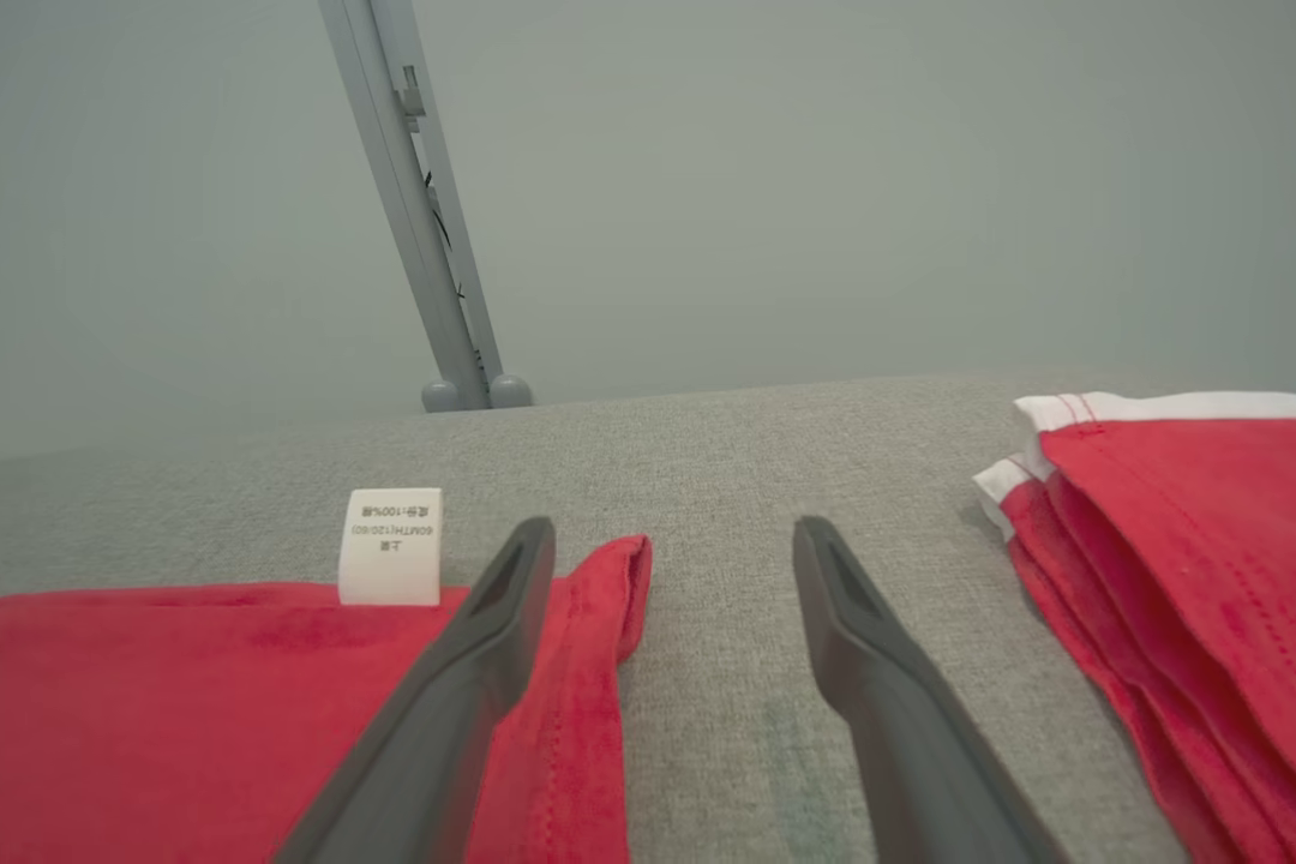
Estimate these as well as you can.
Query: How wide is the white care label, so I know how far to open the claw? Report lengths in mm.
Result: I'd put it at 25 millimeters.
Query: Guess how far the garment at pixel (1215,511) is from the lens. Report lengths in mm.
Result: Roughly 123 millimeters.
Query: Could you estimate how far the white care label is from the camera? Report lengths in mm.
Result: Looks like 153 millimeters.
